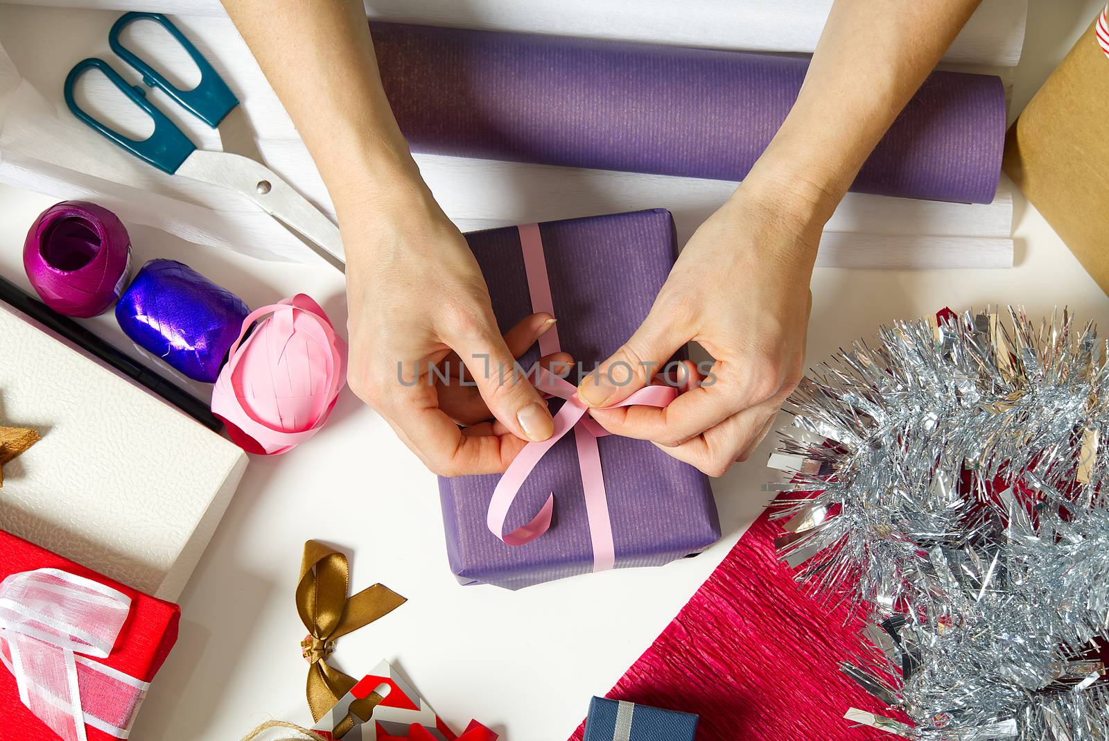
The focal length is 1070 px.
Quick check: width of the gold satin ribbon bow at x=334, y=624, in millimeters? approx. 58mm
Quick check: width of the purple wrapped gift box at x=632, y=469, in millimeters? approx. 146mm
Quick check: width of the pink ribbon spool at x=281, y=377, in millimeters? approx. 65mm
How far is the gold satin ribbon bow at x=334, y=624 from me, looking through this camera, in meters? approx. 0.611m
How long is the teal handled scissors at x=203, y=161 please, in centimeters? approx. 19.5cm
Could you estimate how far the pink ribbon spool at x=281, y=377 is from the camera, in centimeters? approx. 59.3cm
